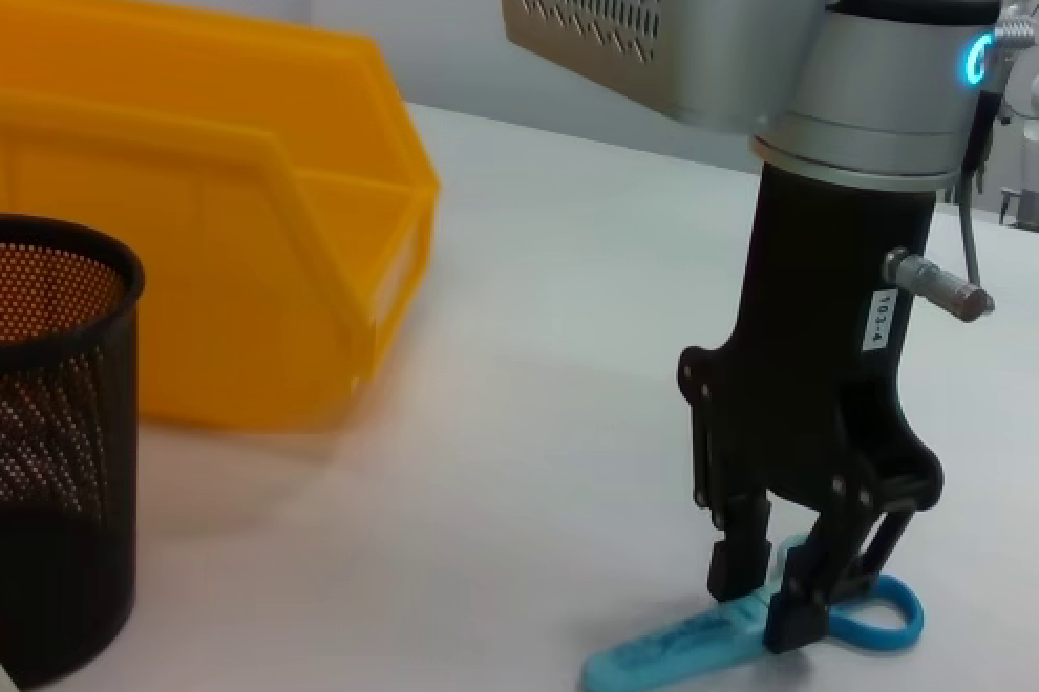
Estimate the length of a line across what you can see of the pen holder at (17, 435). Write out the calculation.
Physical size ≈ 12.7 cm
Opposite edges: (33, 219), (33, 688)
Apparent size = 688 - 219 = 469 px
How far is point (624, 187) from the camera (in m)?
0.762
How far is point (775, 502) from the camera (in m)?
0.472
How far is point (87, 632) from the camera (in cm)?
34.9
